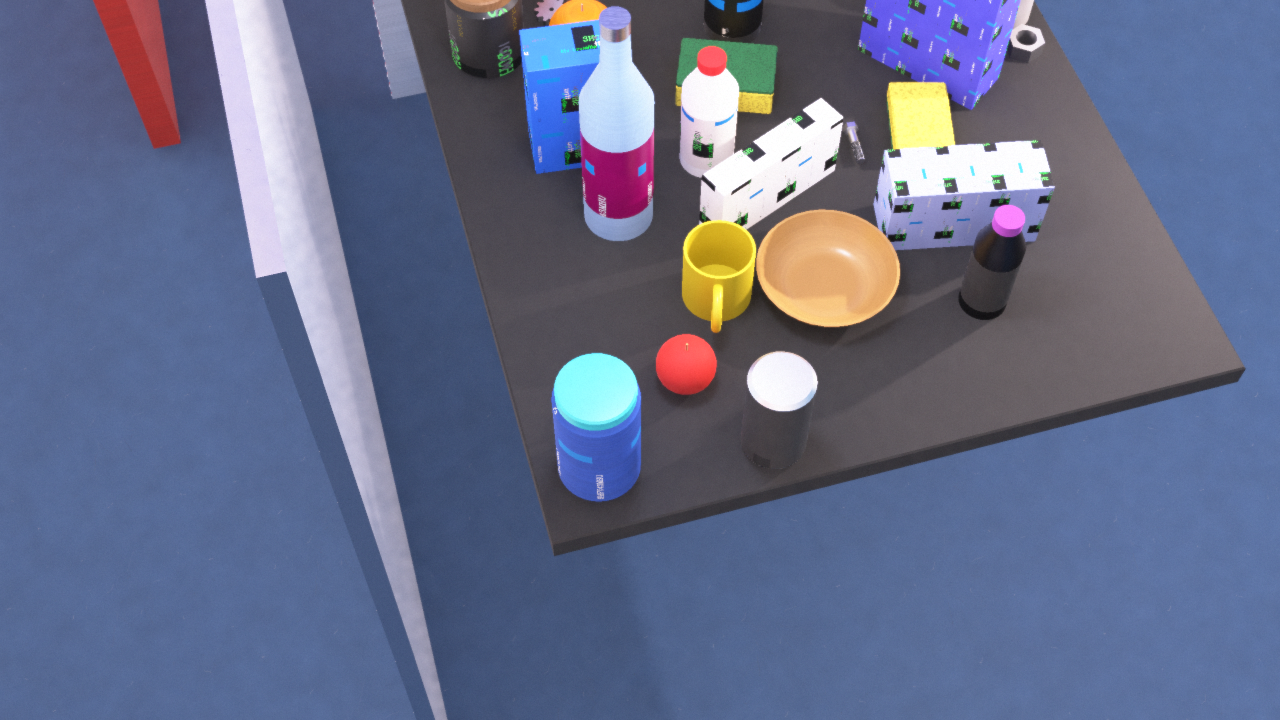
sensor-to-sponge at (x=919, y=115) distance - 1.76 metres
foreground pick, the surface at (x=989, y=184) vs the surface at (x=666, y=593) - the surface at (x=989, y=184)
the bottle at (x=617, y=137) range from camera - 1.55 metres
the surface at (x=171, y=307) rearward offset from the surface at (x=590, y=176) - 1.00 metres
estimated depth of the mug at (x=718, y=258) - 1.67 metres
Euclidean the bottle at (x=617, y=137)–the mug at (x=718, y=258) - 0.19 metres
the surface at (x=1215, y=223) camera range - 2.72 metres
